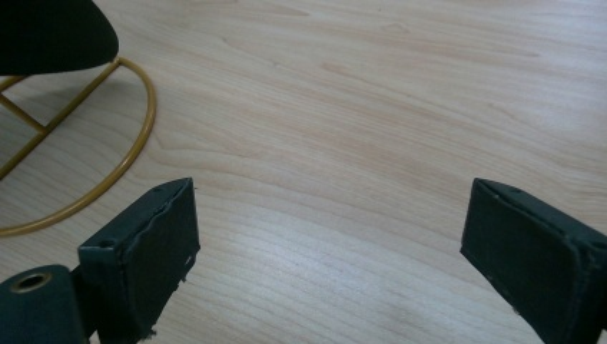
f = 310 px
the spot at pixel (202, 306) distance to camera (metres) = 0.159
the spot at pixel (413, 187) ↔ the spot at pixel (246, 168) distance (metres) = 0.101
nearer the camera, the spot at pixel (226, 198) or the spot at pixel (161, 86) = spot at pixel (226, 198)
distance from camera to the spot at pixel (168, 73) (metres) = 0.250
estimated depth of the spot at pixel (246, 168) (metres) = 0.198
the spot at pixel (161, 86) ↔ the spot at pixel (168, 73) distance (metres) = 0.014
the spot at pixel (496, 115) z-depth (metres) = 0.199
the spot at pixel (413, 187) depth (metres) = 0.180
